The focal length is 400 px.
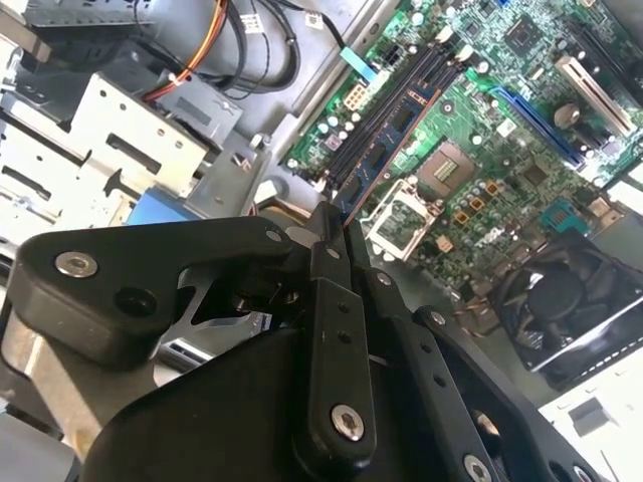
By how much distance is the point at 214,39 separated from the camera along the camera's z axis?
261 mm

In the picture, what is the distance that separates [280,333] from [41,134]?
0.616 feet

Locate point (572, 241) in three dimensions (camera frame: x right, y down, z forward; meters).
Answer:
(0.201, 0.001, 0.315)

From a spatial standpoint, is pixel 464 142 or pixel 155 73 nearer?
pixel 155 73

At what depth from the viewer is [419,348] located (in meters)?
0.087

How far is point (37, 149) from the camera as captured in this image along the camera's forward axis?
0.202 meters

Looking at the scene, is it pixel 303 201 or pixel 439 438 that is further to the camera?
pixel 303 201

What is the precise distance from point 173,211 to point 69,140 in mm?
62

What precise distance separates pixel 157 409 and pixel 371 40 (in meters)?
0.317

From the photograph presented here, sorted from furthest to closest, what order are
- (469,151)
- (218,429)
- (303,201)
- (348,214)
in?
(303,201)
(469,151)
(348,214)
(218,429)

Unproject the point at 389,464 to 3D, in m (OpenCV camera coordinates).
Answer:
(0.011, 0.037, 0.066)

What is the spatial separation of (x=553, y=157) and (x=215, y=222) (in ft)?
1.127

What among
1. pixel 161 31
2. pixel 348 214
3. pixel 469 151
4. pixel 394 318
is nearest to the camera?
pixel 394 318

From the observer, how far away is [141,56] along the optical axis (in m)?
0.274

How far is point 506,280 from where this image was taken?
352mm

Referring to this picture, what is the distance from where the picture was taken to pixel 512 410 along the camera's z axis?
0.086 metres

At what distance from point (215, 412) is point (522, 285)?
33.0 centimetres

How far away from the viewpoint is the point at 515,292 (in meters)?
0.336

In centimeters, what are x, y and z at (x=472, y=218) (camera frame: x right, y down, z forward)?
(14.4, -2.1, 37.7)

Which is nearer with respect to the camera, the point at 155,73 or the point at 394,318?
the point at 394,318

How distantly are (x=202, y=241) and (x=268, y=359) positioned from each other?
0.106ft

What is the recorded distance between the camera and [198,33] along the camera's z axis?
310 millimetres

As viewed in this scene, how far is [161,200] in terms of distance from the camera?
0.206 meters
